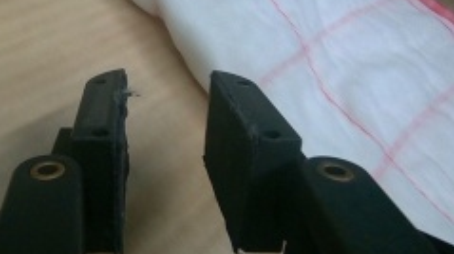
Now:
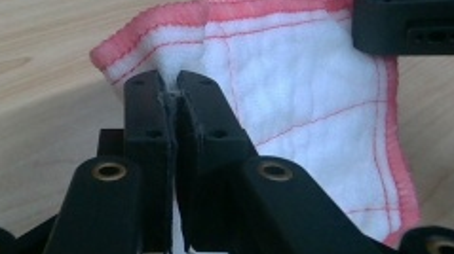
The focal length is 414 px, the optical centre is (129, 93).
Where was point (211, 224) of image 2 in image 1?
on the gripper
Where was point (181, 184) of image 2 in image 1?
on the gripper
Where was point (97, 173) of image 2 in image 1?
on the gripper
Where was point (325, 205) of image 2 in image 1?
on the gripper
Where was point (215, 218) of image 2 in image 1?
on the gripper
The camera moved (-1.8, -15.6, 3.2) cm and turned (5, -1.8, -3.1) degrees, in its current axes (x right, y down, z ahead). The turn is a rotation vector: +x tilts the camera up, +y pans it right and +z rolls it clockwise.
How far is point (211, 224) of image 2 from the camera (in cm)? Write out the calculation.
In image 1: it moves with the camera, so can't triangulate
Depth by eye ≈ 7.9 cm
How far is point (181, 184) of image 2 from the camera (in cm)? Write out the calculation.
In image 1: it moves with the camera, so can't triangulate
Depth by eye ≈ 8.8 cm
